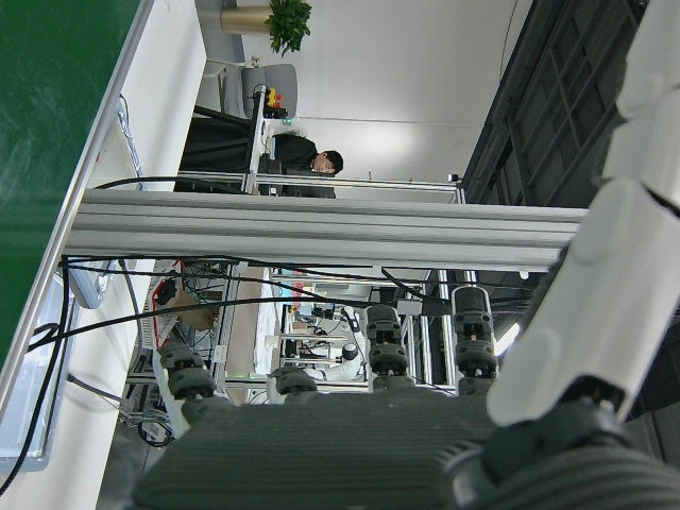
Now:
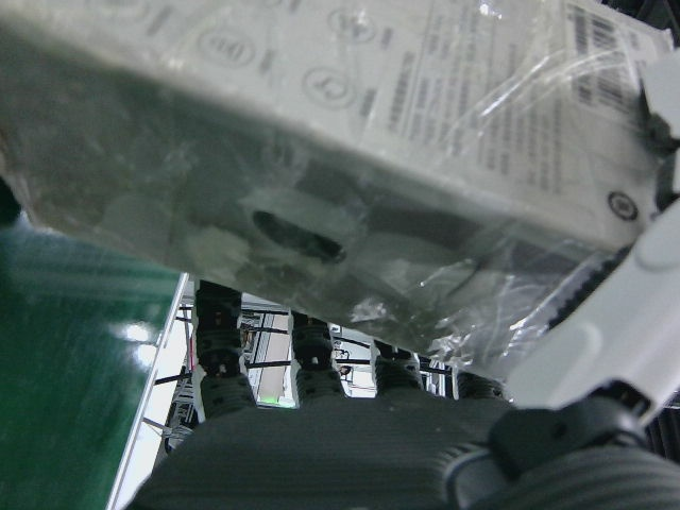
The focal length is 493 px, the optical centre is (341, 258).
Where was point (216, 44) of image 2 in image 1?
out of view
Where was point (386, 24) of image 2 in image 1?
out of view
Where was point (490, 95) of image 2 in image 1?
out of view
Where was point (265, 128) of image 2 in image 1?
out of view
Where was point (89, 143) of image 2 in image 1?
out of view
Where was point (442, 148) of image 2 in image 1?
out of view
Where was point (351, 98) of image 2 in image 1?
out of view
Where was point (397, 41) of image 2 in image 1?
out of view
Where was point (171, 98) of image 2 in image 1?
out of view
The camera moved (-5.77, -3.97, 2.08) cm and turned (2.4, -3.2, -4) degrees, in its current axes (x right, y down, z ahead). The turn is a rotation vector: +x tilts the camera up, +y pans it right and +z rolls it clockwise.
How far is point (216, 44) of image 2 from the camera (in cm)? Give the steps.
Match in image 1: out of view, so can't triangulate
Depth by eye: about 8.5 cm
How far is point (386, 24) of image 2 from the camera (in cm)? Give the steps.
Match in image 1: out of view, so can't triangulate
Depth by eye: about 9.9 cm
